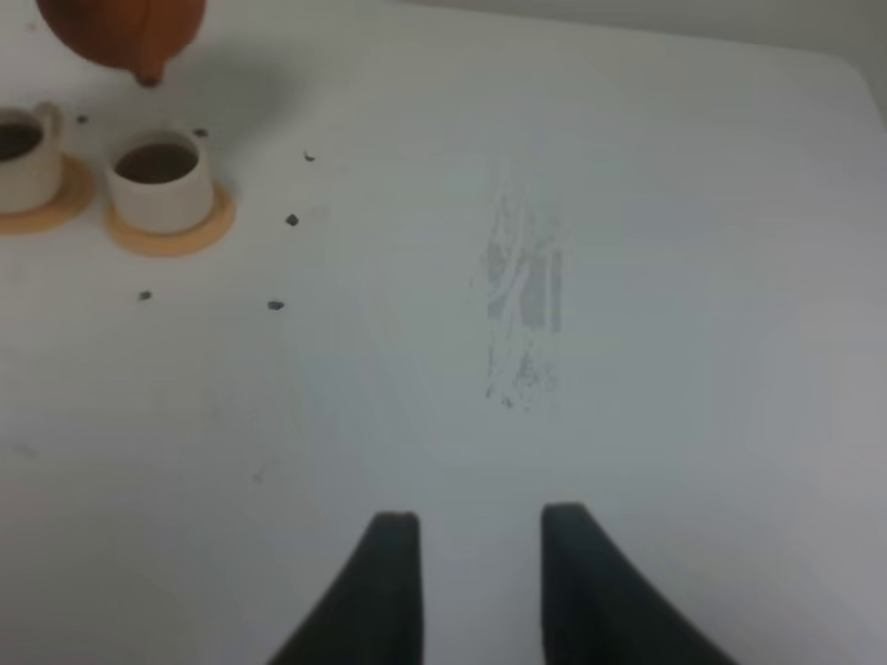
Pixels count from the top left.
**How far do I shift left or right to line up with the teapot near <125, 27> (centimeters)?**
left: 14.7cm

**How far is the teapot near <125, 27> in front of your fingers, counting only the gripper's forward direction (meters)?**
0.342m

